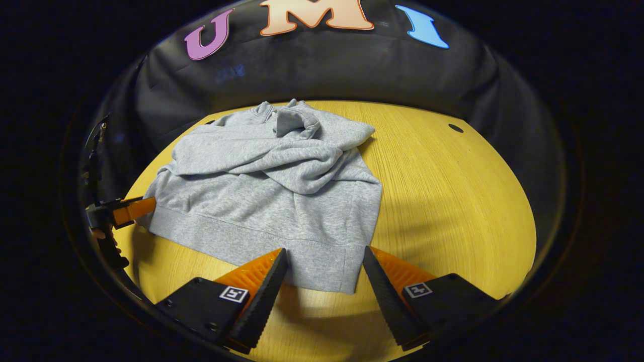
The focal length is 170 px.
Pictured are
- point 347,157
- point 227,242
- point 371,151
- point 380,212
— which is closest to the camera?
point 227,242

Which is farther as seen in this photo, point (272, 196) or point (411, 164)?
point (411, 164)

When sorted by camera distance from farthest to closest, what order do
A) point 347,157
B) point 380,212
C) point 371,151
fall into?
point 371,151 → point 347,157 → point 380,212

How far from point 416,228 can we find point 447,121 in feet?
1.597

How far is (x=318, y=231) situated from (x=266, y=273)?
0.242 ft

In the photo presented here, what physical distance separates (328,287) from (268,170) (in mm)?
174

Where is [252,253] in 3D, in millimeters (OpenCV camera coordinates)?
(-72, 79, 141)

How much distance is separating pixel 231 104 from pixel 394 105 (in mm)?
638

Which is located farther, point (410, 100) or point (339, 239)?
point (410, 100)

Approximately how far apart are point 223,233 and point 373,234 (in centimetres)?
16.8

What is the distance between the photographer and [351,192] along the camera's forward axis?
0.652 feet

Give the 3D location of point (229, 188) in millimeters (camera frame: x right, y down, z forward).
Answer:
(-133, 5, 203)

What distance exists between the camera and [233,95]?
0.481 metres

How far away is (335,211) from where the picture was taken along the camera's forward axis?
18.0 cm

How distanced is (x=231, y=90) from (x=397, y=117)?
0.616m

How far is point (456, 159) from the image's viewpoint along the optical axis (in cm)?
24.1

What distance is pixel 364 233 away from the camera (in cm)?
15.7

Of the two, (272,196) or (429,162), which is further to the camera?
(429,162)

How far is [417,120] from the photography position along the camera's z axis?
1.211ft

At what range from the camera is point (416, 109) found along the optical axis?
0.440m

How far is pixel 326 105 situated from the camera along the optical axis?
0.453 m

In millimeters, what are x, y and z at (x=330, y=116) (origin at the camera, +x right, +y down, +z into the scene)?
(15, -157, 300)

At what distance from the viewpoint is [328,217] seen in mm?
173
